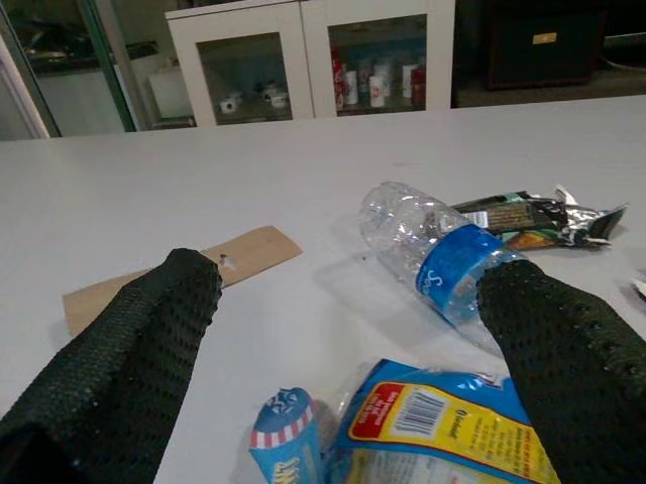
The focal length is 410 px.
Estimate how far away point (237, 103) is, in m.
1.110
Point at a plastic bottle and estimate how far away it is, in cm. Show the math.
Position in the image: (444, 266)
Endpoints: (421, 293), (471, 221)
Span in the image = sqrt((471 - 421)**2 + (293 - 221)**2) = 88 px
True span ~ 4.8 cm
Distance = focal length * true span / span in the image = 410 * 4.8 / 88 = 22.4 cm
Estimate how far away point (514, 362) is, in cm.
8.9
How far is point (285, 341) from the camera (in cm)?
22.9
